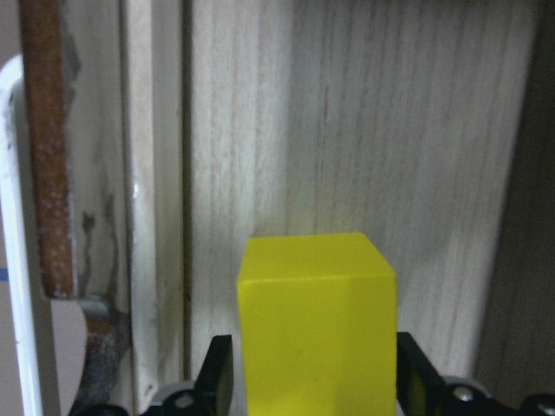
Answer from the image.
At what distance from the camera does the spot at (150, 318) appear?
13.4 cm
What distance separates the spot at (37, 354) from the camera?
14.8 cm
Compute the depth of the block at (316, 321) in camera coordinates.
12.5 cm
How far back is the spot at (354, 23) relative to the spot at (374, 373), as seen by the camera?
2.6 cm
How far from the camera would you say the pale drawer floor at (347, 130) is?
16.2 cm
